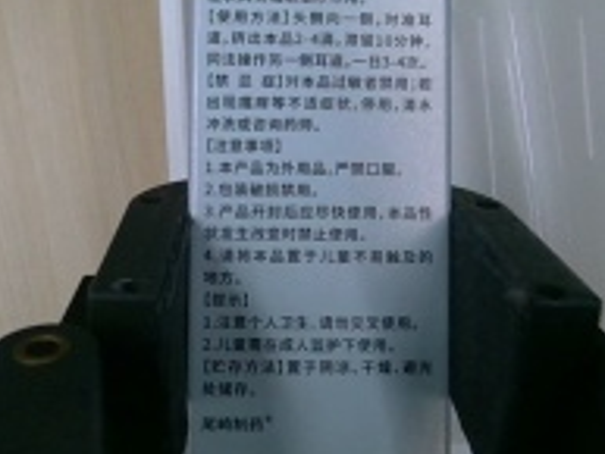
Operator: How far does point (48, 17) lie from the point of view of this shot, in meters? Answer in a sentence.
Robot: Its depth is about 0.331 m.
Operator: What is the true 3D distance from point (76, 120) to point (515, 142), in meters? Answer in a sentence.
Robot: I get 0.218 m.
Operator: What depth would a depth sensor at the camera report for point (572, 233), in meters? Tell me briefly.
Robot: 0.340 m or so.
